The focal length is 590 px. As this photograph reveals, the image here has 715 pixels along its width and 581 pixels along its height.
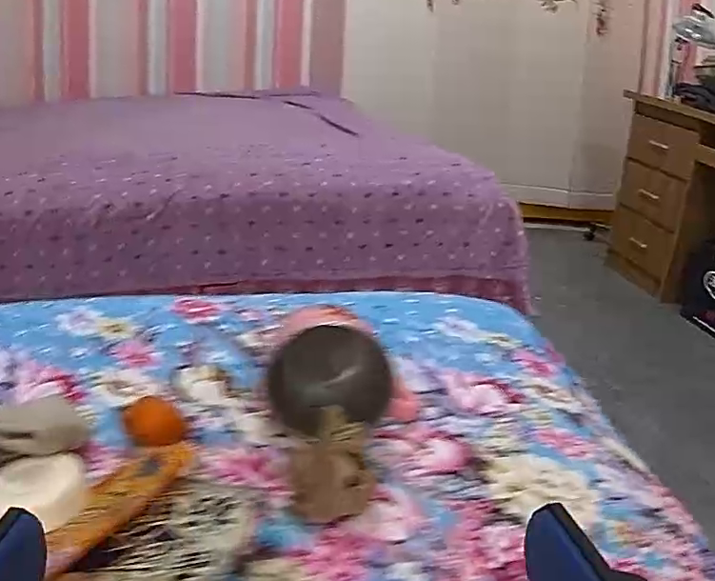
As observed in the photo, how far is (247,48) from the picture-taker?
2.71 m

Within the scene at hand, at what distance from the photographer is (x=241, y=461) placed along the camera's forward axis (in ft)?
1.06

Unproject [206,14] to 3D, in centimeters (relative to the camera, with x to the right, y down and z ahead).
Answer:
(-69.2, -136.2, 258.8)

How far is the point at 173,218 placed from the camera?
96.1cm

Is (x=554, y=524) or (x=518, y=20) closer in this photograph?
(x=554, y=524)

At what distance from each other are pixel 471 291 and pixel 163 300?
2.637ft

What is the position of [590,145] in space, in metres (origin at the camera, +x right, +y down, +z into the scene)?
(1.173, -0.736, 2.726)

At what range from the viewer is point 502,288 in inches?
45.55

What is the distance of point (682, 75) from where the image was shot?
2264 mm

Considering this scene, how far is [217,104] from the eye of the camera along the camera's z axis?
80.36 inches

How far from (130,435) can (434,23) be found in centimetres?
238.1

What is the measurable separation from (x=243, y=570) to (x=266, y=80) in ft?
9.32

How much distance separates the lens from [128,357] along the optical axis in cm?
39.4

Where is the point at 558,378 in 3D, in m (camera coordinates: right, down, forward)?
(0.160, 0.066, 0.443)

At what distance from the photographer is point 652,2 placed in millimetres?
2530

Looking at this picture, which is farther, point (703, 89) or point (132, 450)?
point (703, 89)

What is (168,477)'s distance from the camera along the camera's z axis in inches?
10.34

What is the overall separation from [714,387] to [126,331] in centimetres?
166.4

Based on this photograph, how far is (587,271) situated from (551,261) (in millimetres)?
156

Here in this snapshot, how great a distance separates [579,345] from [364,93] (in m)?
1.34

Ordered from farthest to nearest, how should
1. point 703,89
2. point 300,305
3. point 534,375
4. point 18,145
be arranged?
point 703,89 → point 18,145 → point 300,305 → point 534,375

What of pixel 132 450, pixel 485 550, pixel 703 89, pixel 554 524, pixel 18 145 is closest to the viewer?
pixel 554 524

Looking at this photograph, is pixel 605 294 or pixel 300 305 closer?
pixel 300 305
